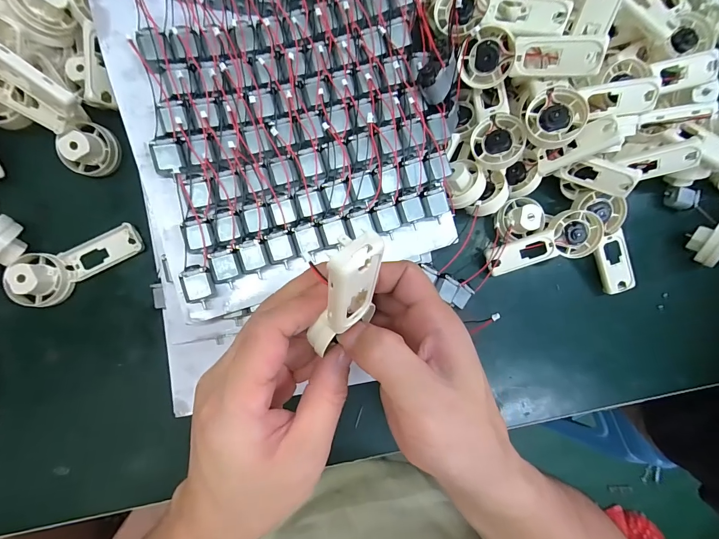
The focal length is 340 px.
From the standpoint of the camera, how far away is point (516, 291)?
313mm

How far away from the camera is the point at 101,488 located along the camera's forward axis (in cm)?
26.8

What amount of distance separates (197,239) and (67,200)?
0.445 feet

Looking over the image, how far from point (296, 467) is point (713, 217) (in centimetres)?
40.1

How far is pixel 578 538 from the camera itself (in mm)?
219

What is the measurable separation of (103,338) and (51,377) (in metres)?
0.049

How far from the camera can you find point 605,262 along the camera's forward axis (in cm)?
30.0

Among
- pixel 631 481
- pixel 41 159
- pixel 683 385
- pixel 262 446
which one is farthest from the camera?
pixel 631 481

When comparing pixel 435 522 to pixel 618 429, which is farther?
pixel 618 429

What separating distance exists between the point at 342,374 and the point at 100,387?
21.9cm

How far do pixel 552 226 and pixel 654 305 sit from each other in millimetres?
140

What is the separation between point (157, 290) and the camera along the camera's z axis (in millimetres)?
261

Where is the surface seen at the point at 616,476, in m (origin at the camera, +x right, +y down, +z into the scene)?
(0.779, 0.627, 1.042)

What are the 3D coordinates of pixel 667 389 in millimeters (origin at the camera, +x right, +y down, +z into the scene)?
(290, 113, 324)

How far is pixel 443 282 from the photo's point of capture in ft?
0.903

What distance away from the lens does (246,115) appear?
238 mm

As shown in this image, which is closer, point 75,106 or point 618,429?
point 75,106

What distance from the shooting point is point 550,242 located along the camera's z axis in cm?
28.5

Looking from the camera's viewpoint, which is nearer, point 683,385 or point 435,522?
point 435,522

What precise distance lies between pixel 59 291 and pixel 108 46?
178 millimetres

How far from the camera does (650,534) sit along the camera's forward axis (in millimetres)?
988

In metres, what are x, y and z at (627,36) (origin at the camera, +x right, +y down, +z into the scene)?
(0.226, -0.197, 0.290)

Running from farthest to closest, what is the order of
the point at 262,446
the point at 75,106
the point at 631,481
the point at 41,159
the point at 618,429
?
1. the point at 631,481
2. the point at 618,429
3. the point at 41,159
4. the point at 75,106
5. the point at 262,446
